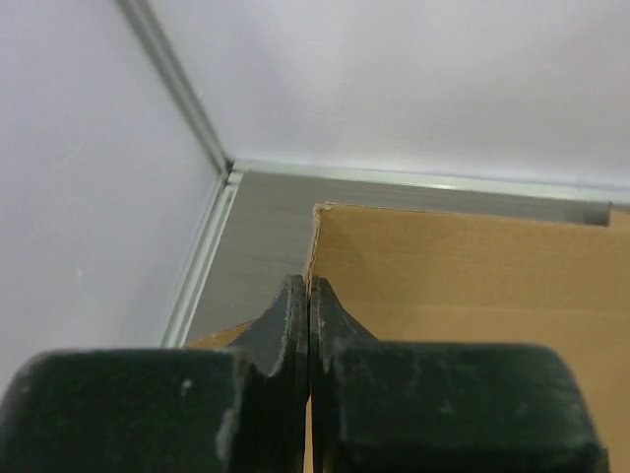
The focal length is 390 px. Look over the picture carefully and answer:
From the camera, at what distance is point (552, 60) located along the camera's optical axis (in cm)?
43.2

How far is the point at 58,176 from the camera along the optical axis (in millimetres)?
410

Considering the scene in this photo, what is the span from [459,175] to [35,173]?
57.8 centimetres

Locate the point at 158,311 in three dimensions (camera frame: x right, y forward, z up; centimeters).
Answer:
(-25.3, 62.1, -11.8)

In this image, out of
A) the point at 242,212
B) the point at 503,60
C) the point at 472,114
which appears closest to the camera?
the point at 503,60

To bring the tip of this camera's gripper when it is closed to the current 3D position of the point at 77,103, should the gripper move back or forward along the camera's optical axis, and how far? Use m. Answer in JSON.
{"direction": "forward", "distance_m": 0.271}

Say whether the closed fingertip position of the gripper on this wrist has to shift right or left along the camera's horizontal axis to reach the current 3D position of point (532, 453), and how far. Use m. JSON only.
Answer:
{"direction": "right", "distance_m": 0.020}

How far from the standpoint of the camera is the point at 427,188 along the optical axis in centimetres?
62.8

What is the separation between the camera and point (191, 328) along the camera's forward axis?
1.875 feet

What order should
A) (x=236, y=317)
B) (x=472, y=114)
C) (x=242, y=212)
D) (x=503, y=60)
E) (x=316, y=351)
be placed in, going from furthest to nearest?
1. (x=242, y=212)
2. (x=236, y=317)
3. (x=472, y=114)
4. (x=503, y=60)
5. (x=316, y=351)

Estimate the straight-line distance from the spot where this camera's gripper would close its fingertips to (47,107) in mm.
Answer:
389

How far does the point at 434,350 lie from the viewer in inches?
1.35

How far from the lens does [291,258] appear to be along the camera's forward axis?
1.980 ft

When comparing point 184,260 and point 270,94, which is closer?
point 270,94

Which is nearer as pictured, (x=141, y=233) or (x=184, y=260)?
(x=141, y=233)

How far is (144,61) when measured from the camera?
50.8 cm

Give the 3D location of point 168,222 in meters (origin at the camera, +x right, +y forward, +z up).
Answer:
(-0.235, 0.616, 0.026)

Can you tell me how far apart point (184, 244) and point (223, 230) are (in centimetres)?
8.3

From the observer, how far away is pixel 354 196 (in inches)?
25.20

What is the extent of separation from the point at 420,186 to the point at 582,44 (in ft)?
0.914

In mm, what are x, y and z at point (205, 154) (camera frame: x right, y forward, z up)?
(-198, 690, 151)

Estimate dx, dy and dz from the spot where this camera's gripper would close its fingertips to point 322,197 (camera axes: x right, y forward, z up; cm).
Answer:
(1.4, 49.9, 8.7)

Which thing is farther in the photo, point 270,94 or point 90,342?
point 270,94

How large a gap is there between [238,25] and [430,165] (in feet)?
1.174

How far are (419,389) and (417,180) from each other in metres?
0.640

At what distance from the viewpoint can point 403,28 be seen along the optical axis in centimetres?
43.6
